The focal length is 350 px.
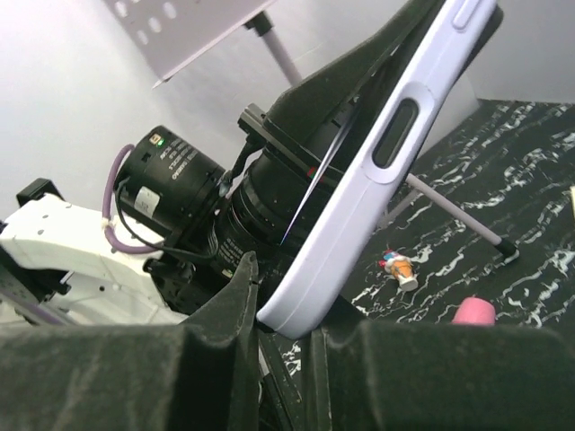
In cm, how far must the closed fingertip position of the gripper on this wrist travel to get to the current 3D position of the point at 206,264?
11.3

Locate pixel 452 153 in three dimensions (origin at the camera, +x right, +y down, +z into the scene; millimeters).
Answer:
(348, -138, 743)

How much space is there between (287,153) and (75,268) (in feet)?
0.892

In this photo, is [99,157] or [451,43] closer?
[451,43]

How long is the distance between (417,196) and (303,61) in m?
0.350

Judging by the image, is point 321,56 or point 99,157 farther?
point 321,56

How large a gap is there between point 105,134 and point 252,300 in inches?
25.49

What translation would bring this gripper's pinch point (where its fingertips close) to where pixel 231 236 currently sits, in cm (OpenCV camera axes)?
(-3.5, -0.9, 7.6)

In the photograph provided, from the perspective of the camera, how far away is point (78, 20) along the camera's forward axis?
56.0 centimetres

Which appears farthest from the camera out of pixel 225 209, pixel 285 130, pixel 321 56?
pixel 321 56

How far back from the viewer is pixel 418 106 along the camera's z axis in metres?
0.083

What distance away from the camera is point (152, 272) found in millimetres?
273

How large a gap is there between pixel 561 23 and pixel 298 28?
45.3 centimetres

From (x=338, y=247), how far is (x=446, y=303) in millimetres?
482

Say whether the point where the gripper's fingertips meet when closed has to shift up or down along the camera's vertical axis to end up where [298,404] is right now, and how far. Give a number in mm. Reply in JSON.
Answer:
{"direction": "down", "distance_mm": 250}

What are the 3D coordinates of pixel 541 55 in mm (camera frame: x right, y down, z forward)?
(474, -307, 652)

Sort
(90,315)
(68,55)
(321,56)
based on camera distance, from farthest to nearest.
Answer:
(321,56)
(68,55)
(90,315)

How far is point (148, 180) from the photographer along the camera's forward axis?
21.0 cm

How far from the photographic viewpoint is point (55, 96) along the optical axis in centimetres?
58.7

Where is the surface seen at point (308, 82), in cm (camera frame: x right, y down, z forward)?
(0.8, -5.5, 14.1)

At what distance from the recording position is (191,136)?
67.8cm

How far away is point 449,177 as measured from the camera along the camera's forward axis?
0.690 metres

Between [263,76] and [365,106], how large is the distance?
0.590 metres

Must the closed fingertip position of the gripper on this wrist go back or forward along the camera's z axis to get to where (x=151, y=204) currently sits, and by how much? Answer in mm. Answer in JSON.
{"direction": "forward", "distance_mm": 68}

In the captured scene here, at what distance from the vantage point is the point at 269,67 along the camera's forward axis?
0.675 meters

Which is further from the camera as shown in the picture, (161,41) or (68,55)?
(68,55)

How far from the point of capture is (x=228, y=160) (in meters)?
0.716
